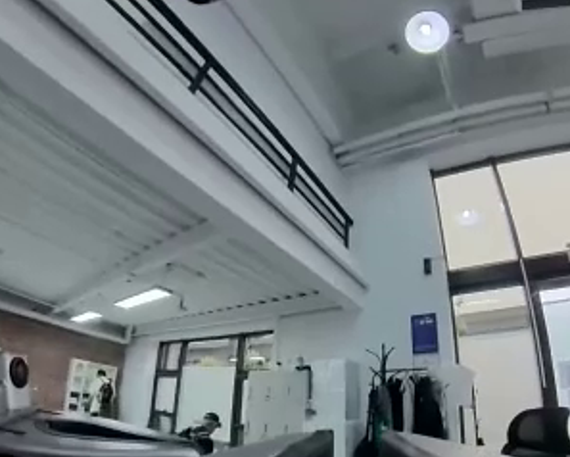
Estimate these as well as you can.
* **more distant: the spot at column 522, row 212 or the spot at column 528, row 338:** spot at column 522, row 212
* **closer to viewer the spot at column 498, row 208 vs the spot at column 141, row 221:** spot at column 141, row 221
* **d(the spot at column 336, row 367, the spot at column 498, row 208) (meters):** 2.85
